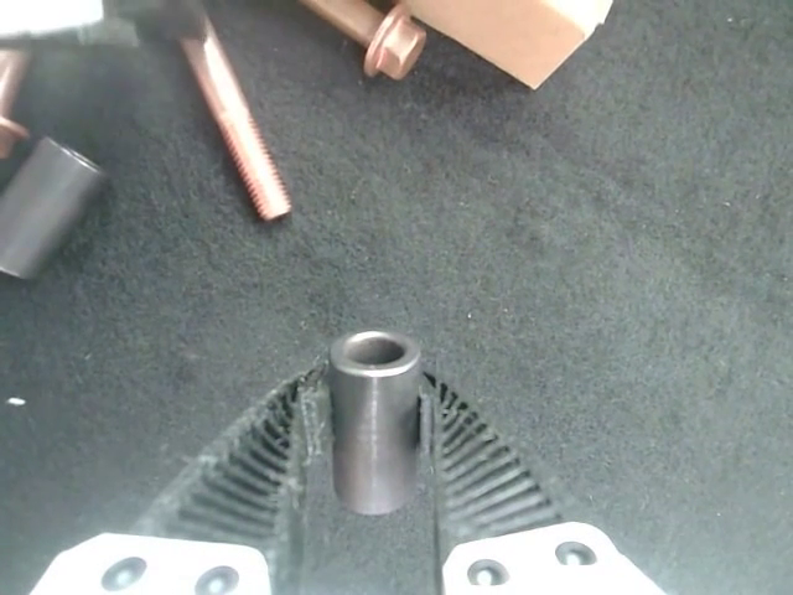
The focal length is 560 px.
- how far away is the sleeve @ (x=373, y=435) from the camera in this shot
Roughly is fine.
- 11 cm
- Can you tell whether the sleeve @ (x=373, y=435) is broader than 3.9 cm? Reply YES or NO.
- NO
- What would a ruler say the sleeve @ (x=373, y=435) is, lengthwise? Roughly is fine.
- 4 cm
